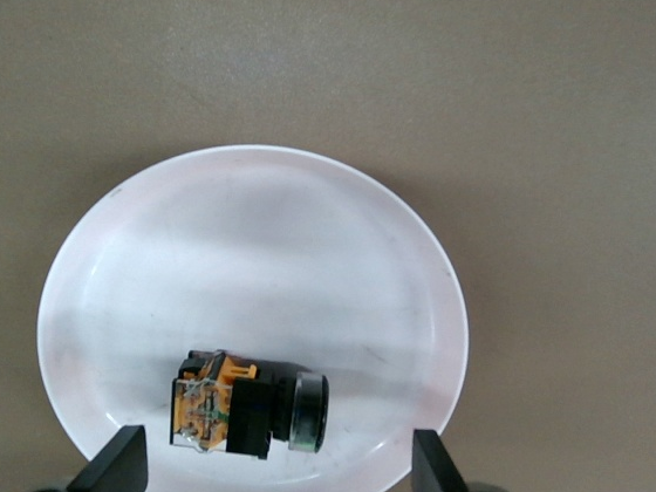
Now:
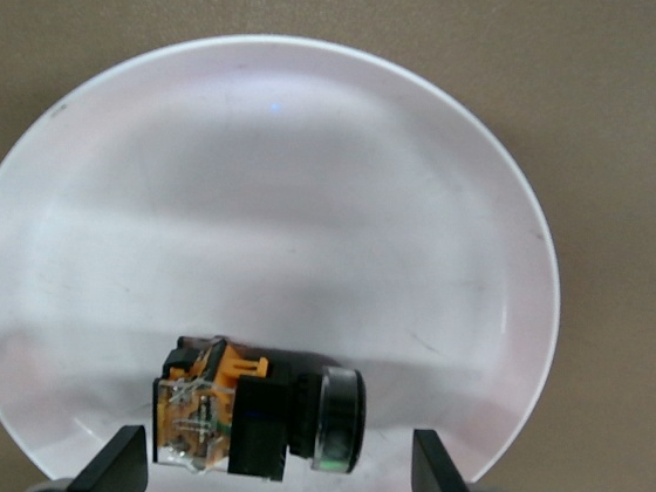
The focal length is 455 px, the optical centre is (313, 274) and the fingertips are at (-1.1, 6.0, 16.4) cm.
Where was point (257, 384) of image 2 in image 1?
[248, 383]
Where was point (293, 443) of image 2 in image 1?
[274, 428]
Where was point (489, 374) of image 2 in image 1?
[423, 378]
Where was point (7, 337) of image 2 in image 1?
[63, 351]
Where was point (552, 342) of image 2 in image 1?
[465, 355]
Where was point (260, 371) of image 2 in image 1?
[250, 374]
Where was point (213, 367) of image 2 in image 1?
[216, 371]
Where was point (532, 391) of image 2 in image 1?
[454, 391]
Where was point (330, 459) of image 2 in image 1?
[302, 441]
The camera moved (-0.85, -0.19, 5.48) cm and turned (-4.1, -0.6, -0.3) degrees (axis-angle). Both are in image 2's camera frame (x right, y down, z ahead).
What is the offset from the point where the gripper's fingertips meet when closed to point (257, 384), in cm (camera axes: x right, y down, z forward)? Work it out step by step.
Match in image 1: (248, 383)
Lens distortion: small
Without the rotation = (248, 383) rotated by (4.1, 0.6, 0.3) degrees = (253, 349)
Shift in y = 349 - 384 = -35 px
Pixels from centre = 349 - 274 = 75 px
Depth = (focal length * move down - pixels from centre * move ahead) / shift = (455 * (-0.19) - 75 * 5.48) / (-35) = (-86.45 - 411) / (-35) = -497.45 / (-35) = 14.2 cm
Right of the camera = (x - centre x) * depth / focal length = (257 - 313) * 14.2 / 455 = -1.7 cm
Down from the camera = (y - centre y) * depth / focal length = (384 - 274) * 14.2 / 455 = 3.4 cm
Offset = (right, down, depth) - fingertips = (-1.7, 3.4, 14.2) - (-1.1, 6.0, 16.4) = (-0.6, -2.6, -2.2) cm
Is that point where the fingertips would close? no
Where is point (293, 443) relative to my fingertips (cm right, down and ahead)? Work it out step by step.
Match in image 1: (274, 428)
Lens distortion: small
Without the rotation = (274, 428) rotated by (4.1, 0.6, 0.3) degrees = (279, 392)
Shift in y = 392 - 443 = -51 px
Pixels from centre = 392 - 274 = 118 px
Depth = (focal length * move down - pixels from centre * move ahead) / shift = (455 * (-0.19) - 118 * 5.48) / (-51) = (-86.45 - 646.64) / (-51) = -733.09 / (-51) = 14.4 cm
Right of the camera = (x - centre x) * depth / focal length = (293 - 313) * 14.4 / 455 = -0.6 cm
Down from the camera = (y - centre y) * depth / focal length = (443 - 274) * 14.4 / 455 = 5.3 cm
Offset = (right, down, depth) - fingertips = (-0.6, 5.3, 14.4) - (-1.1, 6.0, 16.4) = (0.5, -0.7, -2.0) cm
Is that point where the fingertips would close? yes
